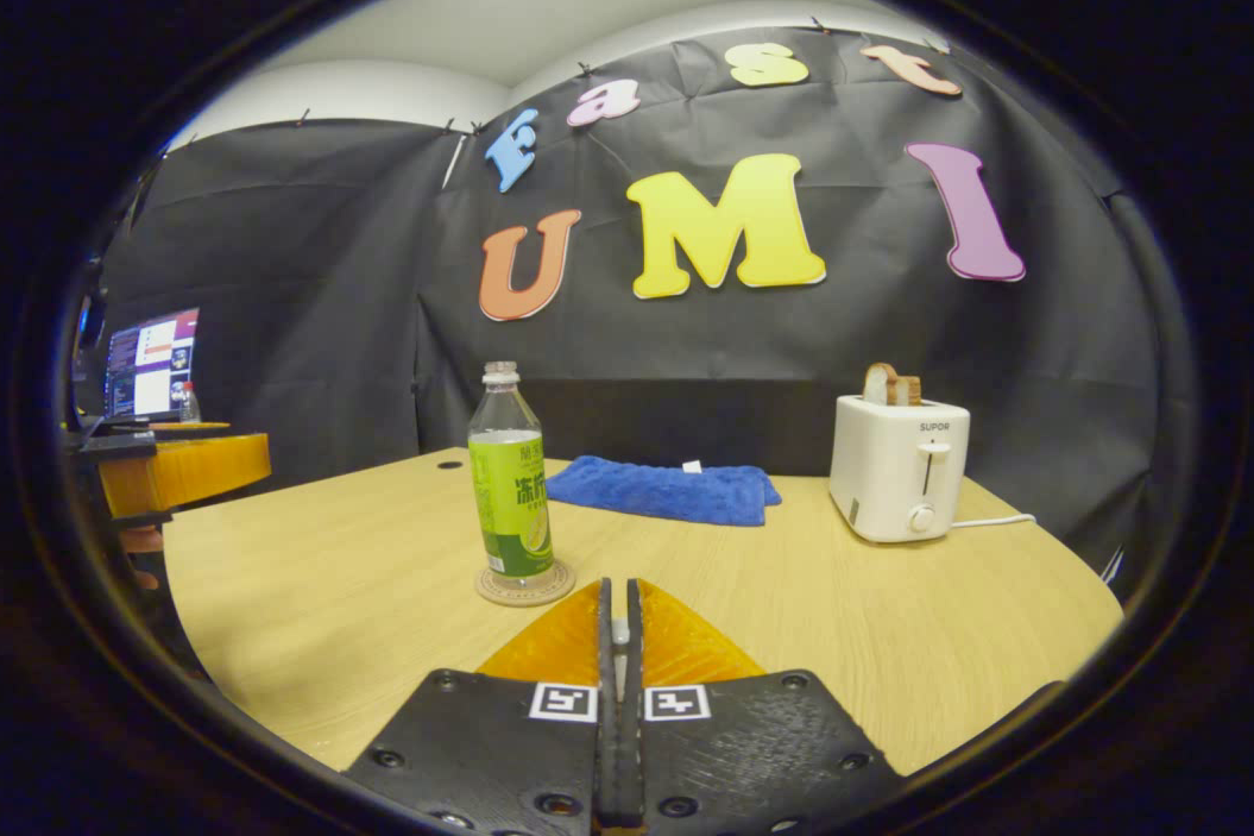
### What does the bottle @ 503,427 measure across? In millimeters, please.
55

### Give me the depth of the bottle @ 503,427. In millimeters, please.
278

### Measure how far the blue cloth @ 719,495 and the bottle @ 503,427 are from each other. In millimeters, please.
352

